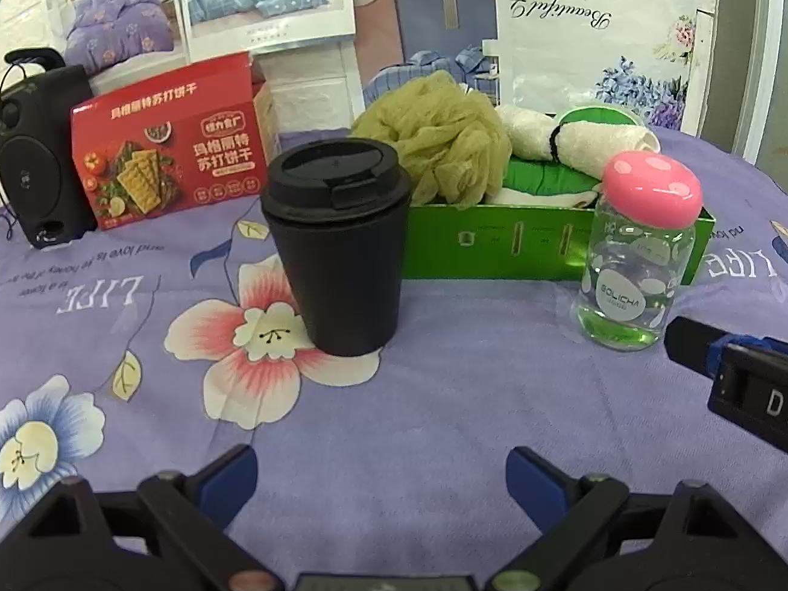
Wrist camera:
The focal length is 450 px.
If the black speaker is to end up where the black cup is now, must it go right or left in the camera view?
(A) left
(B) right

(B)

Taking x to grow rightward, would the offset dx = x_object - x_centre for the black speaker be negative or positive?
(A) negative
(B) positive

(A)

Seen by the camera, which item is not farther left, the black cup or the pink lid?
(A) the pink lid
(B) the black cup

(A)

